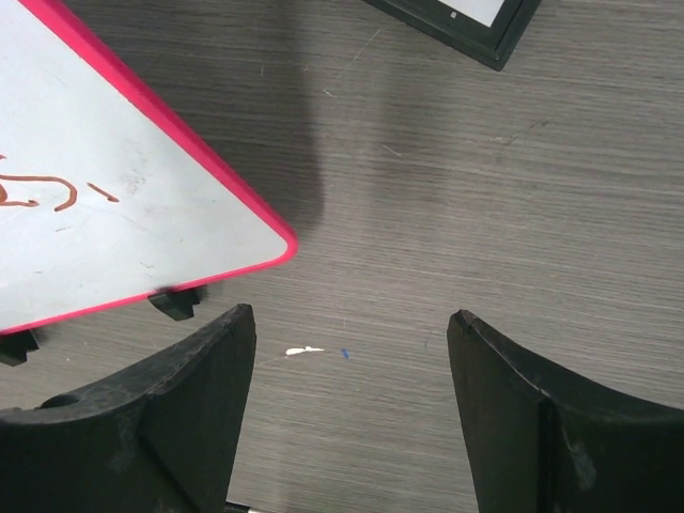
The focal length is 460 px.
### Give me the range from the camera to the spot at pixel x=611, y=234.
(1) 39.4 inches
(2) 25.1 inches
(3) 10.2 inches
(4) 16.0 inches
(3) 10.2 inches

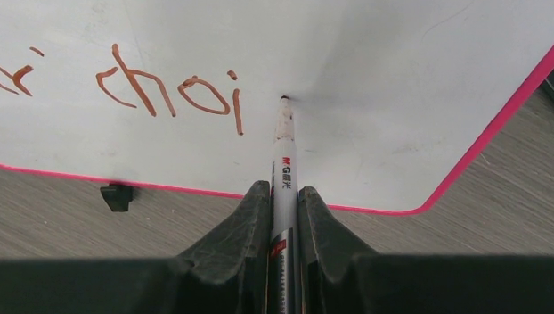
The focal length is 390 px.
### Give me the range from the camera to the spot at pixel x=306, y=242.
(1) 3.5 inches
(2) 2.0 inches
(1) 3.5 inches

